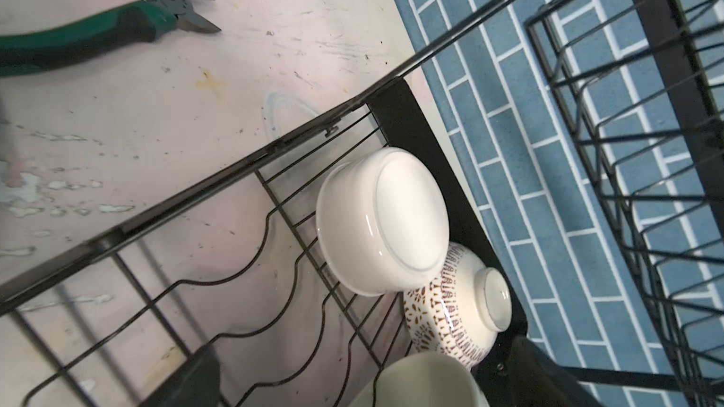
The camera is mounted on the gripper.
Question: Tell me if the cream bowl at [414, 403] is on the right or left side of the gripper as shown in the photo.
Answer: right

Question: Is the gripper located right or left of the white bowl at [382, 222] in the camera view?
Answer: left

Question: Would the brown-patterned bowl at [453, 309] need to move right or left in this photo to end up aligned with the gripper?
Answer: left

Question: If the brown-patterned bowl at [453, 309] were slid to the white bowl at [382, 222], which way would it move in the image, down or up?
Answer: up

Question: To get the white bowl at [382, 222] onto the cream bowl at [414, 403], is the required image direction down or up?
Answer: down

